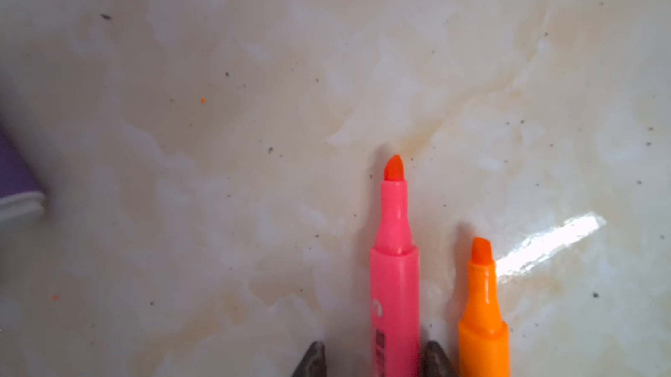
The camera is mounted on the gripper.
If you stood in front of the camera, facing it, which way, right or left, would you turn your head to look straight at the orange pen at (482, 326)?
=> left
If the orange pen at (482, 326) were pushed sideways toward the image's middle, would it go left or right?
=> left
